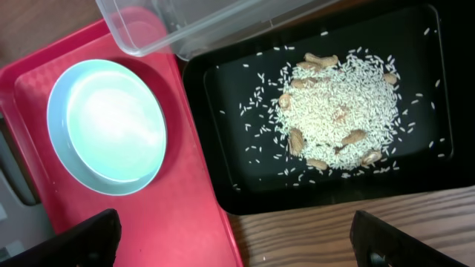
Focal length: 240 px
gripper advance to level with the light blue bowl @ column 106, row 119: 24 cm
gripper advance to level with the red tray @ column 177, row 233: 19 cm
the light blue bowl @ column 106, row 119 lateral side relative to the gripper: Left
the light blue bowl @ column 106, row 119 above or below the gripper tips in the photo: Above
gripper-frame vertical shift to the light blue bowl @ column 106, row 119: 5 cm down
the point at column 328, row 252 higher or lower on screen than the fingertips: Lower
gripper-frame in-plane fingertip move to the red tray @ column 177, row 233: 9 cm to the left, 21 cm down
